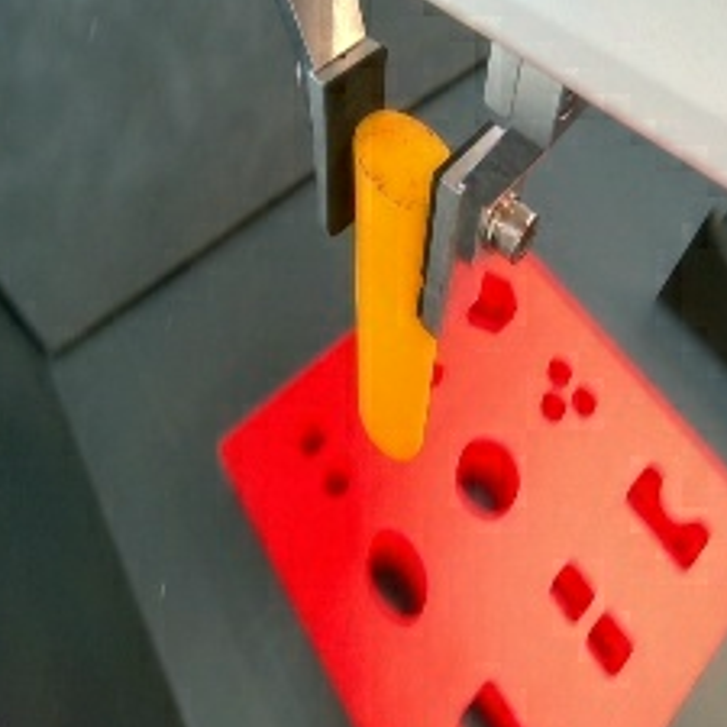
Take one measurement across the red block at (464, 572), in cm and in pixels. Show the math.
Actual size ~ 23.2 cm
Edge pixels: (333, 683), (666, 405)
Apparent size = sqrt((666 - 333)**2 + (683 - 405)**2) = 434 px
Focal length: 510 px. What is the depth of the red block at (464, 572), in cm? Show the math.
Distance = focal length * actual size / apparent size = 510 * 23.2 / 434 = 27.3 cm
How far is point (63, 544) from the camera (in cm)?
27.9
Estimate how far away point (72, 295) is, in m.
0.376
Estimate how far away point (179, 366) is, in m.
0.377
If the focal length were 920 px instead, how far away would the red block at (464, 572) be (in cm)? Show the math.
Distance = focal length * actual size / apparent size = 920 * 23.2 / 434 = 49.2 cm
